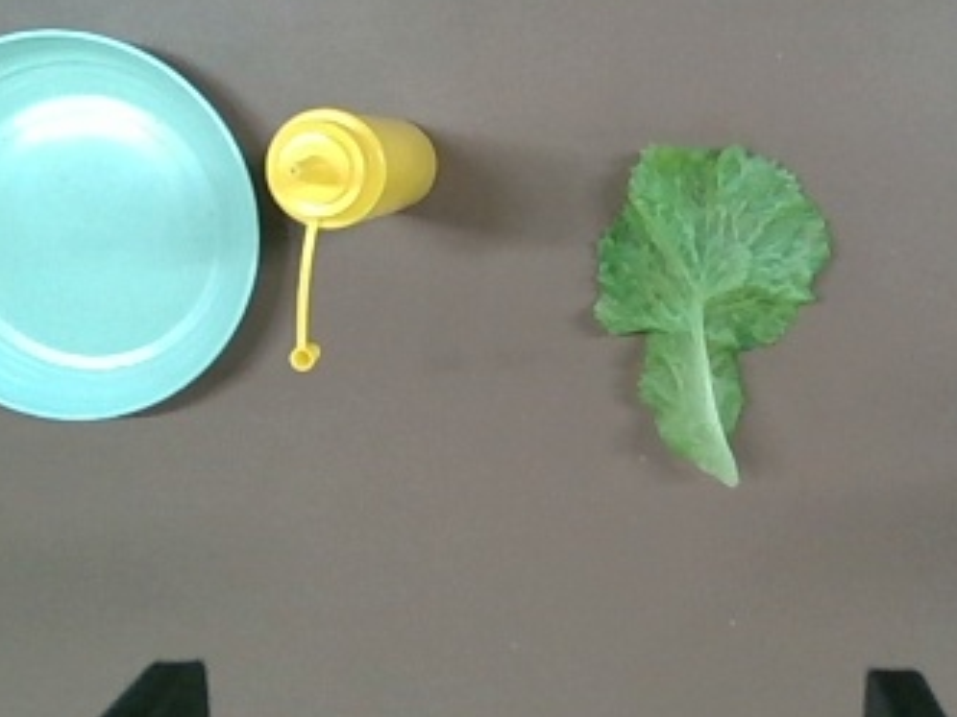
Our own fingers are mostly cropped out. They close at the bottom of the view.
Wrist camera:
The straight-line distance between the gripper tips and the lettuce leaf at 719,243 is 415 mm.
